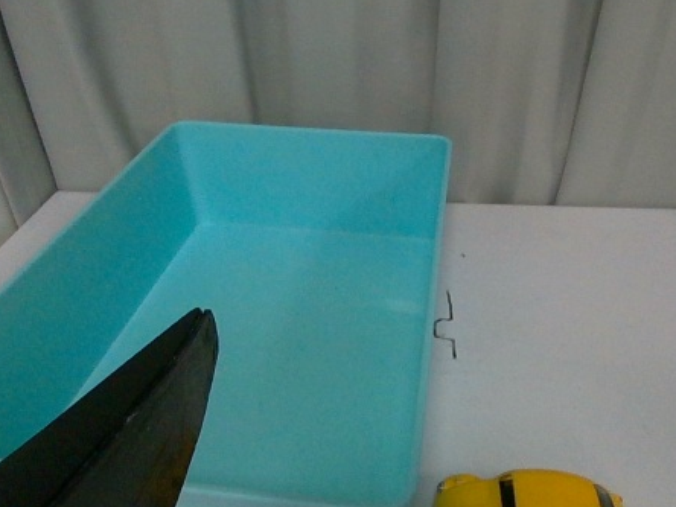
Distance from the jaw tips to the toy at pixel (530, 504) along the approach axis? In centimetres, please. 10.4 centimetres.
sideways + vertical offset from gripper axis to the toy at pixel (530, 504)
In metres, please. Right: 0.058 metres / down: 0.219 metres.
